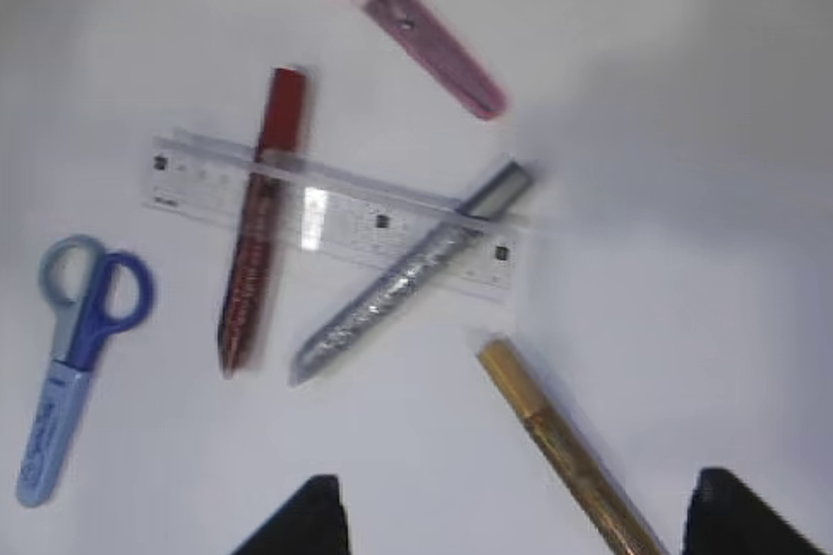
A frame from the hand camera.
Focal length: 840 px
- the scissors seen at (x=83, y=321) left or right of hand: left
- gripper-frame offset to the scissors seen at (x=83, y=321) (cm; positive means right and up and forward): [-18, -8, 24]
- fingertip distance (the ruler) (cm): 23
